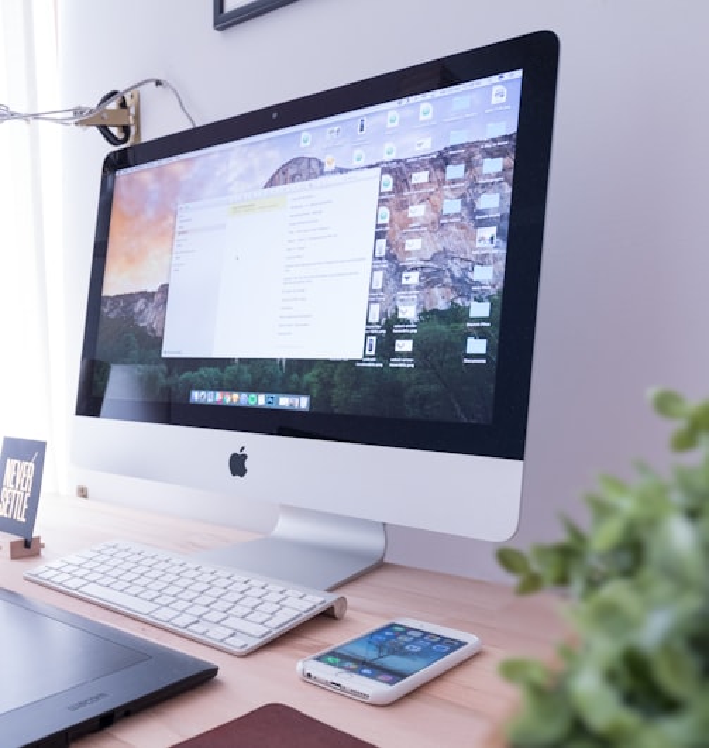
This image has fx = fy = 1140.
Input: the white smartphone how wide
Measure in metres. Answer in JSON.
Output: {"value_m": 0.056}
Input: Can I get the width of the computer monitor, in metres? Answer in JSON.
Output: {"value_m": 0.524}
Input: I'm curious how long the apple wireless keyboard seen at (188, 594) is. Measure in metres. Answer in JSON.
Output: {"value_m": 0.268}
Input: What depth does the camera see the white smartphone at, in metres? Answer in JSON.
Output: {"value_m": 0.845}
